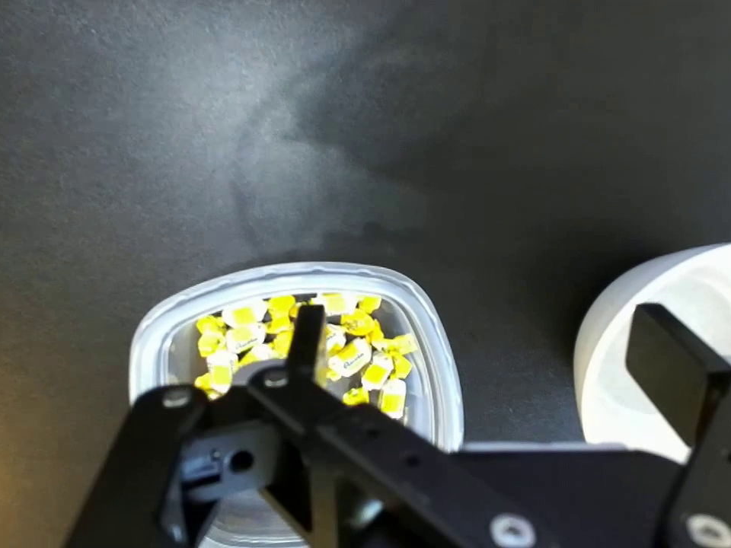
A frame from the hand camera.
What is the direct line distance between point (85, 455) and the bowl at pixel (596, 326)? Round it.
About 32cm

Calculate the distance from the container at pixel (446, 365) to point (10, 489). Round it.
About 29cm

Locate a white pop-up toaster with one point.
No white pop-up toaster in view, so I can't say.

